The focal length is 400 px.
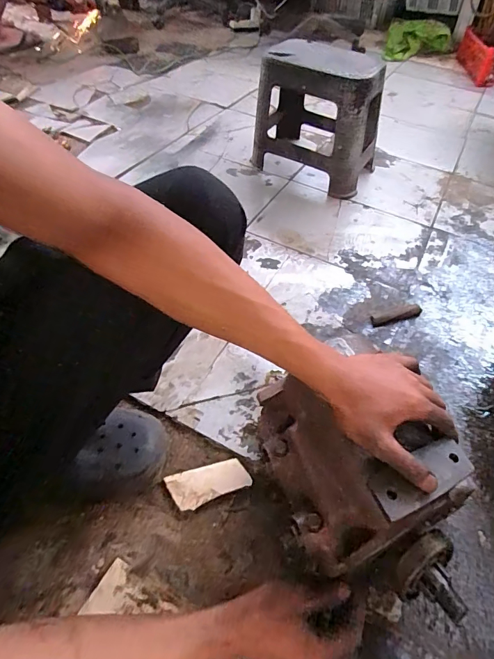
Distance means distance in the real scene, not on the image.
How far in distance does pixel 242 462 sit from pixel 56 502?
0.244m

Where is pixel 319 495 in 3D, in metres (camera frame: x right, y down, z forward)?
(0.080, 0.168, 0.443)

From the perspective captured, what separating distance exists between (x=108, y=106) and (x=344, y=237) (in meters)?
1.002

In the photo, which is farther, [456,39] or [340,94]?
[456,39]

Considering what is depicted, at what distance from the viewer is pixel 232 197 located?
0.394m

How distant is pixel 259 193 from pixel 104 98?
2.606 ft

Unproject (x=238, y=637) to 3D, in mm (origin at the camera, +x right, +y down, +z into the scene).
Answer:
(-3, 265, 405)

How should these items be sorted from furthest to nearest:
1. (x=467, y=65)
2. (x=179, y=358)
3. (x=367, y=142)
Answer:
1. (x=467, y=65)
2. (x=367, y=142)
3. (x=179, y=358)

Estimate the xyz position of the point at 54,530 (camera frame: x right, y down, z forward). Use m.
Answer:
(-0.238, 0.246, 0.592)

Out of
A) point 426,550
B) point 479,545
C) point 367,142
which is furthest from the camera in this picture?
point 367,142

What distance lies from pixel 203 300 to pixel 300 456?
0.765 feet

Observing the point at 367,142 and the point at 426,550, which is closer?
the point at 426,550

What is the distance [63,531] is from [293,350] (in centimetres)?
42.3

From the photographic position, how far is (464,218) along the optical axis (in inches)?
36.94

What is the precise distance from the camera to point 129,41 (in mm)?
1592

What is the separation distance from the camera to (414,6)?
5.918ft

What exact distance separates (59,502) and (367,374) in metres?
0.451

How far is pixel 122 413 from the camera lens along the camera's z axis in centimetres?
62.4

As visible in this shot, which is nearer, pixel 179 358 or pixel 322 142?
pixel 179 358

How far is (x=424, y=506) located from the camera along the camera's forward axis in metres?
0.374

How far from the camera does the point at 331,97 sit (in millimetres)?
816

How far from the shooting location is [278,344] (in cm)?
36.4

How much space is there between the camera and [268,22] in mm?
1722
